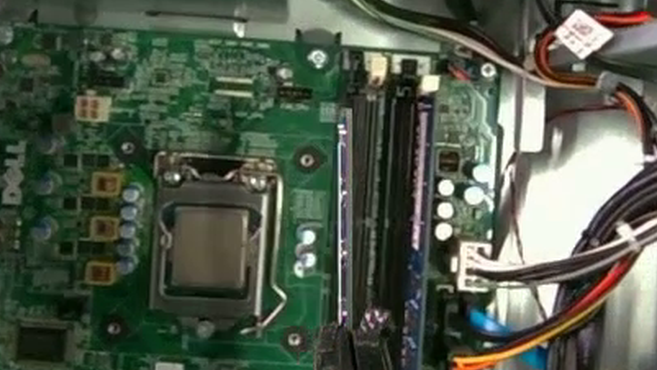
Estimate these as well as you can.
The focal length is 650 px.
Input: Suppose a camera move to centre the CPU socket is too large. Which side of centre will the CPU socket end up on, left or right?
Output: right
Input: With x growing to the right, is centre_x minus the CPU socket's x greater than zero?
Output: yes
